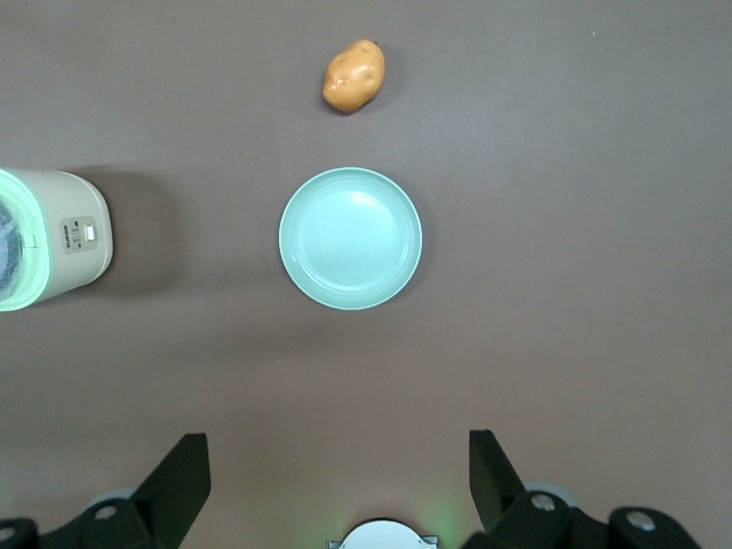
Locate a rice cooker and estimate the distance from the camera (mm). column 46, row 240, 483 mm
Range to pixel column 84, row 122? 606 mm
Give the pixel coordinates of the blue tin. The camera can't see the blue tin from here.
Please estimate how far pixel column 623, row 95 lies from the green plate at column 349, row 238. 422 mm
